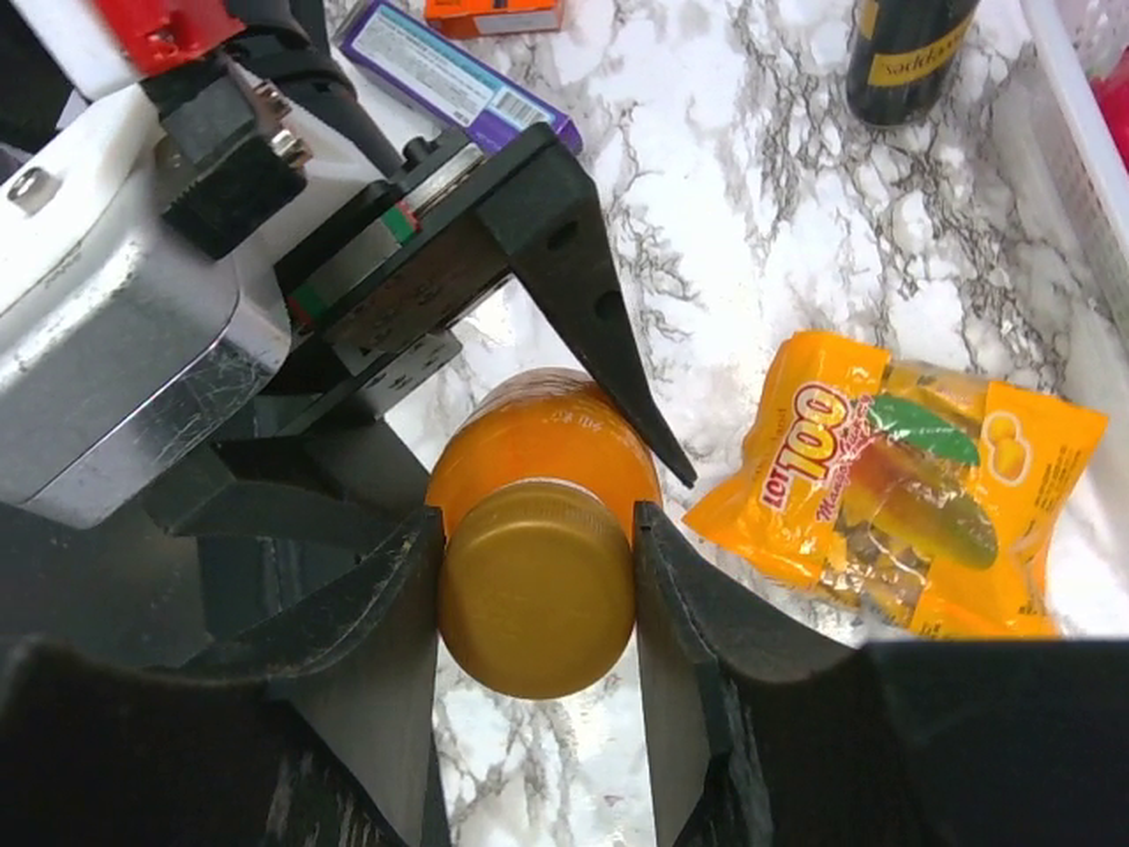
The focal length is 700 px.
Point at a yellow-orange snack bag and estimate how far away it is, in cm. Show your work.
Pixel: (900, 489)
Edges: (862, 604), (929, 366)
Apparent size = sqrt((929 - 862)^2 + (604 - 366)^2) = 247 px
Real size ≈ 12.7 cm
Distance = focal length * real size / apparent size = 700 * 12.7 / 247 = 36.0 cm
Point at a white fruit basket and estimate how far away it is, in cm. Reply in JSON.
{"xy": [1080, 140], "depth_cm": 31.1}
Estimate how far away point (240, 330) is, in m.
0.08
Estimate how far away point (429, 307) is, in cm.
16.7
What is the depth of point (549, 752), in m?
0.43
